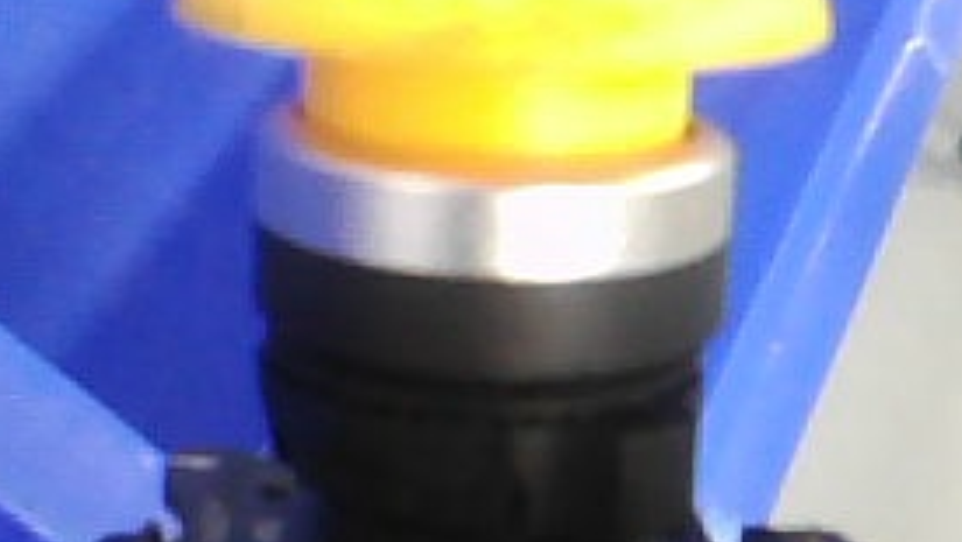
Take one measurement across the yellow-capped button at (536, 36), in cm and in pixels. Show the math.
Real span ~ 3.6 cm
Edges: (225, 36), (827, 36)
Apparent span = 827 - 225 = 602 px
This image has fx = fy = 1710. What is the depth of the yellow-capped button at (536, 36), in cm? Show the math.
Depth = focal length * real span / apparent span = 1710 * 3.6 / 602 = 10.2 cm
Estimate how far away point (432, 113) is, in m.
0.102
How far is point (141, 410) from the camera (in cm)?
35.6
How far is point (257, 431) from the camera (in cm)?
37.1
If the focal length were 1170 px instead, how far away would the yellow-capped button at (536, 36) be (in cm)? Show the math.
Depth = focal length * real span / apparent span = 1170 * 3.6 / 602 = 7.0 cm
